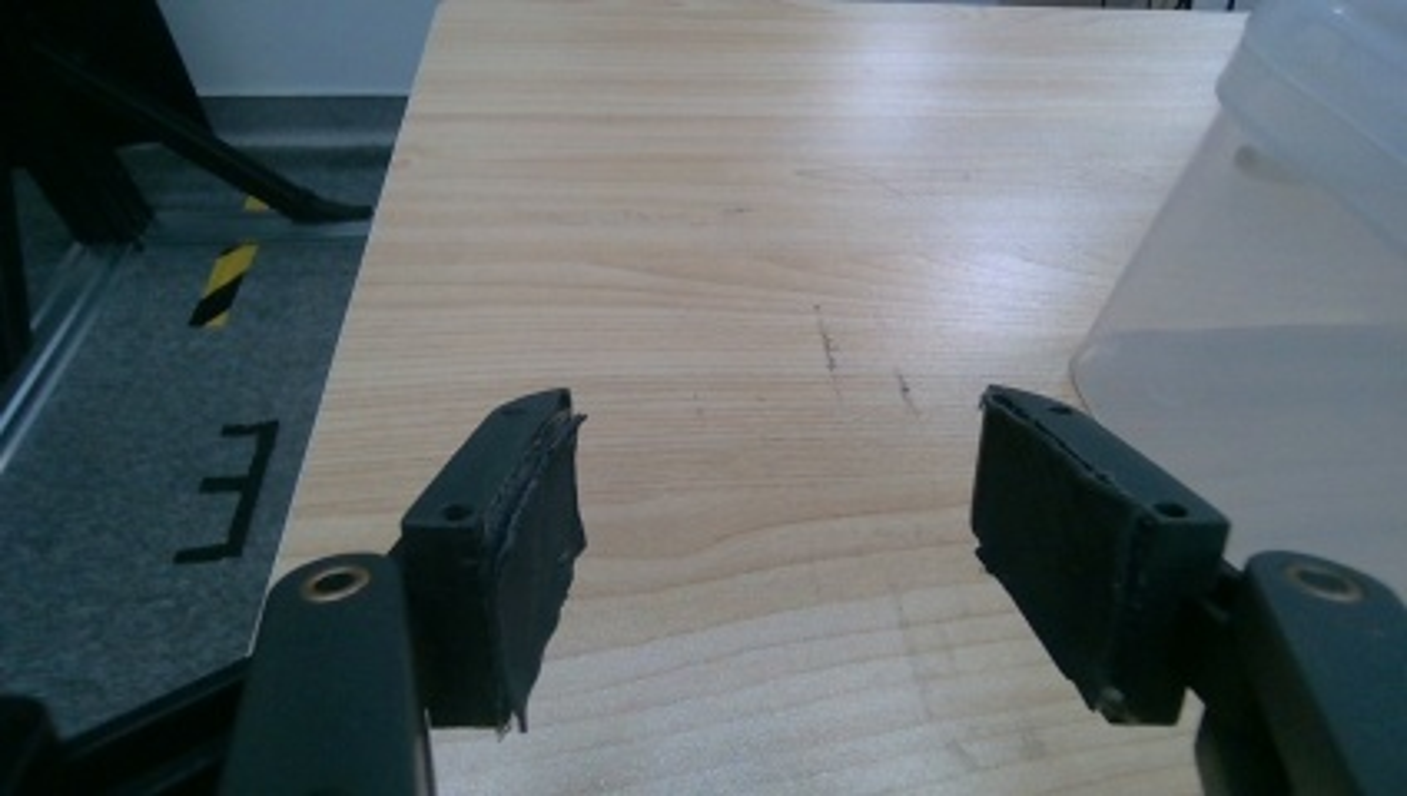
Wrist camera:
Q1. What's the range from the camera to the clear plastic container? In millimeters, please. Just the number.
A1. 166

